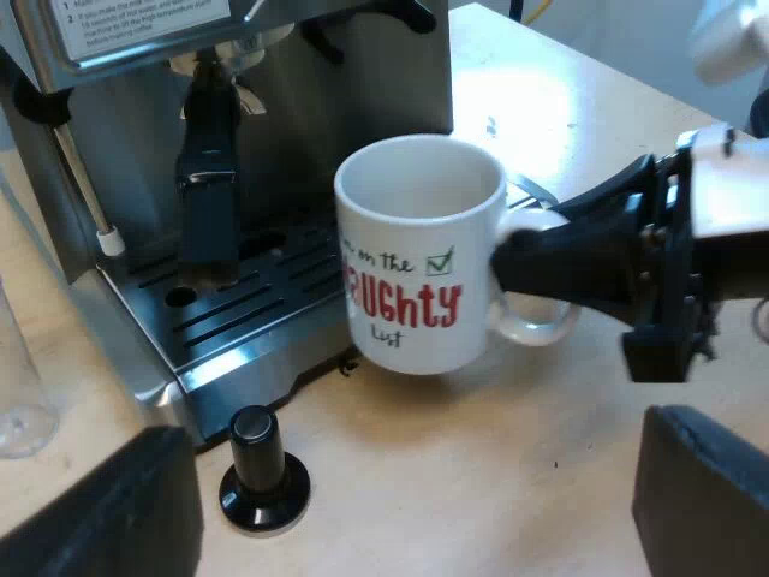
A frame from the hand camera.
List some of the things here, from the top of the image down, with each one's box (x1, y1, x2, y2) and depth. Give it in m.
- silver espresso machine: [0, 0, 452, 447], 0.301 m
- black portafilter: [177, 60, 240, 292], 0.298 m
- clear glass: [0, 280, 59, 458], 0.421 m
- black coffee tamper: [219, 406, 310, 536], 0.389 m

